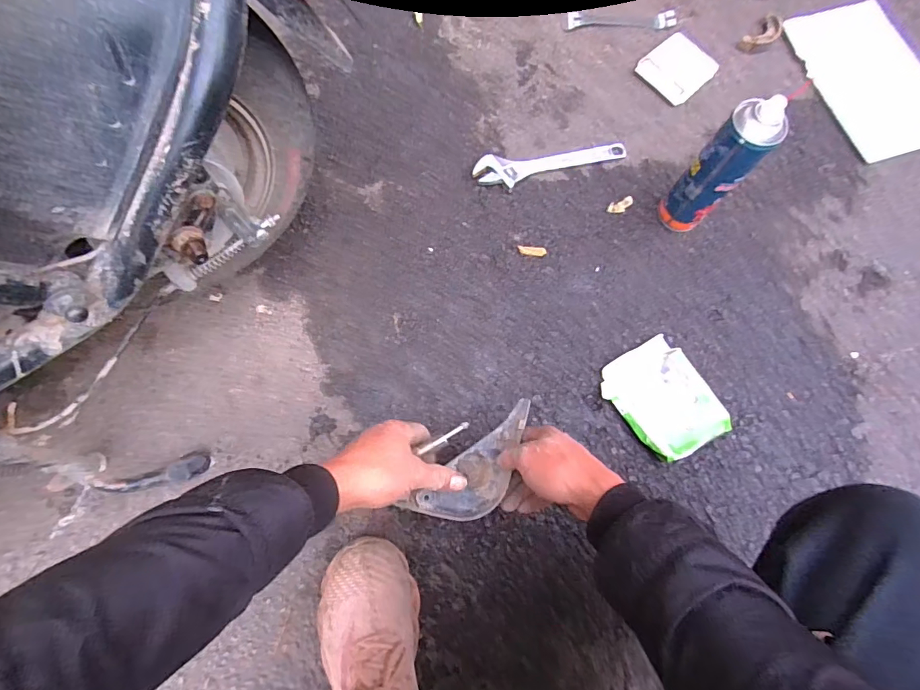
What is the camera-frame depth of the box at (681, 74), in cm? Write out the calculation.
Edge pixels: (654, 48), (699, 88)
Real size across the line of sight ~ 10.1 cm
Apparent size = sqrt((699 - 654)**2 + (88 - 48)**2) = 60 px
Focal length ~ 460 px
Depth = focal length * real size / apparent size = 460 * 10.1 / 60 = 77.4 cm
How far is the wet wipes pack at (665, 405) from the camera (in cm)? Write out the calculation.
Edge pixels: (625, 352), (699, 449)
Real size across the line of sight ~ 16.5 cm
Apparent size = sqrt((699 - 625)**2 + (449 - 352)**2) = 122 px
Depth = focal length * real size / apparent size = 460 * 16.5 / 122 = 62.2 cm
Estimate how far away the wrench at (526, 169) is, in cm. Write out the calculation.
Edge pixels: (471, 172), (624, 158)
Real size across the line of sight ~ 23.7 cm
Apparent size = sqrt((624 - 471)**2 + (172 - 158)**2) = 154 px
Depth = focal length * real size / apparent size = 460 * 23.7 / 154 = 70.8 cm
